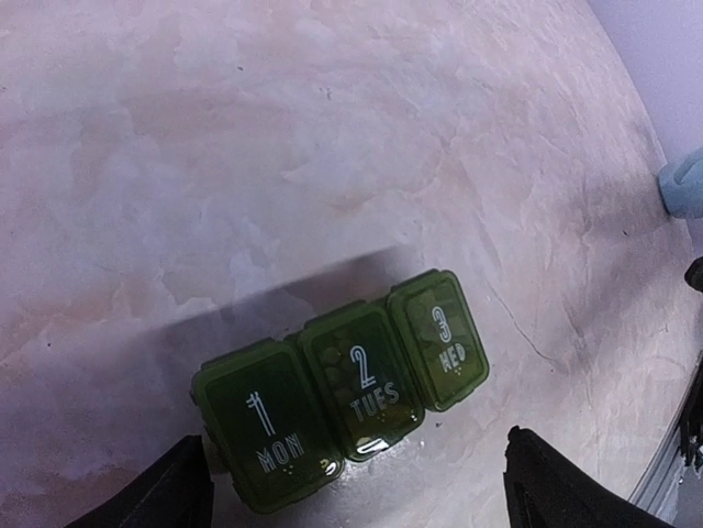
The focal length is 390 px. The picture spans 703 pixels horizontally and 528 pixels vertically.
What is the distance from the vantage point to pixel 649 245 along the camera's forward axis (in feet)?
0.964

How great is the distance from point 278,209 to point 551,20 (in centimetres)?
37.6

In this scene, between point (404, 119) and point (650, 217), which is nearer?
point (404, 119)

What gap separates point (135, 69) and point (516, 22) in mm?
290

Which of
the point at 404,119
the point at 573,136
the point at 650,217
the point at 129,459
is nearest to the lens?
the point at 129,459

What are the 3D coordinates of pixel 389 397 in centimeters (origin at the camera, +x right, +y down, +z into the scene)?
(1.0, 3.7, 10.4)

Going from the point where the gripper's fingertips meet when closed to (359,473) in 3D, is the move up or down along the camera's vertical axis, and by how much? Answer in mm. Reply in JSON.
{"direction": "down", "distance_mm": 20}

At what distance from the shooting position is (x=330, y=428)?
9.4 cm

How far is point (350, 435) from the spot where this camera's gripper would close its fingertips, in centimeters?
0.6

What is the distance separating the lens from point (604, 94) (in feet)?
1.074

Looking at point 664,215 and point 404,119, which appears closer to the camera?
point 404,119

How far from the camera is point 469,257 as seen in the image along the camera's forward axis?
0.164 m

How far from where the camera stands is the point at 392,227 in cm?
14.8

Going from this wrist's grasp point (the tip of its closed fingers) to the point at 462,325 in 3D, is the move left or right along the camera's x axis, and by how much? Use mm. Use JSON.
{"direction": "right", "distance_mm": 34}

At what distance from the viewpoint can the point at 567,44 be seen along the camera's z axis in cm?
31.1

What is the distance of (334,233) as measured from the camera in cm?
13.5

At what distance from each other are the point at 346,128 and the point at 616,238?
9.23 inches

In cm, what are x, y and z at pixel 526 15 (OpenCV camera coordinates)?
(15.7, -22.4, 27.5)

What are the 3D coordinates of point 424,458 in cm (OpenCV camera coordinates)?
(2.7, 7.3, 13.3)

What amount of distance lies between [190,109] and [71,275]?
0.220 ft

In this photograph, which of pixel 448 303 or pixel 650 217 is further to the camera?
pixel 650 217

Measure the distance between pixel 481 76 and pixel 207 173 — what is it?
17.3cm

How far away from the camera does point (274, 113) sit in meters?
0.133

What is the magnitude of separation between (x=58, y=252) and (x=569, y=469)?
5.61 inches

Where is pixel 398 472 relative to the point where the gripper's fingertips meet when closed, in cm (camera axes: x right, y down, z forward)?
(1.5, 2.4, 3.2)

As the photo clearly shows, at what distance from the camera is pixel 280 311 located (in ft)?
0.393

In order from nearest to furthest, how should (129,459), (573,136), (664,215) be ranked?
(129,459) → (573,136) → (664,215)
